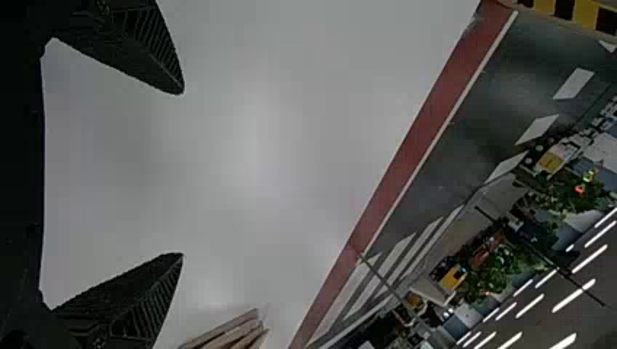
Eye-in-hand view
Prompt: Work out how far the spot at (281, 146) is from the camera's viewpoint.
Response: 0.35 m.

Prompt: Work out how far the spot at (333, 288) is from the camera's viewpoint.
Response: 4.03 m.

Prompt: Work out how far the spot at (562, 89) is from the camera's viewpoint.
Response: 4.99 m.

Prompt: Work out how far the spot at (281, 217) is from the camera's viewpoint.
Response: 0.45 m.

